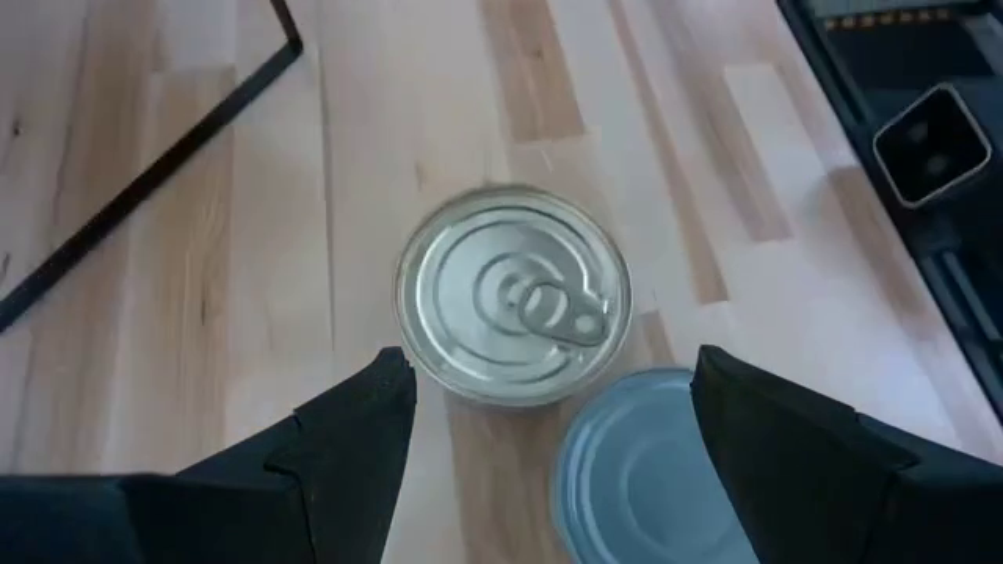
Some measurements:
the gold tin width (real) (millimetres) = 84
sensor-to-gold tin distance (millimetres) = 184
